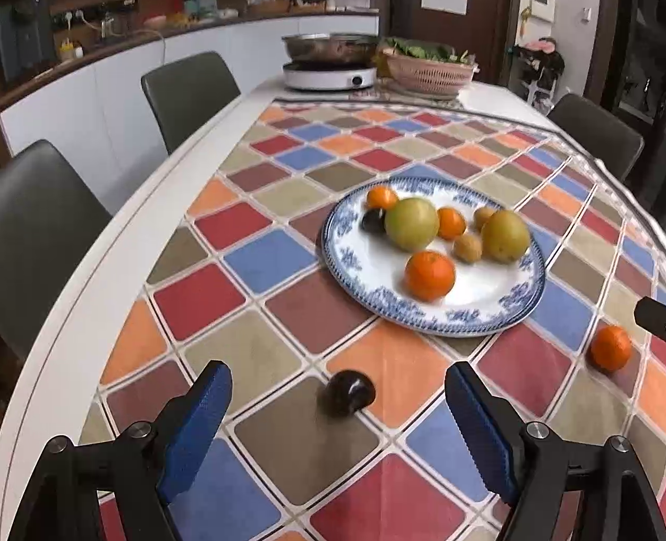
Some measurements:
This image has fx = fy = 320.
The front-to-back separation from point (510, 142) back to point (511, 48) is 1037 millimetres.
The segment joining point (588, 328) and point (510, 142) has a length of 447 millimetres.
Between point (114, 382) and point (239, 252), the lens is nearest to point (114, 382).
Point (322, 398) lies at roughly 200 millimetres from the camera.
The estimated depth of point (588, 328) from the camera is 227 millimetres.
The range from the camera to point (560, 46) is 1350 millimetres.
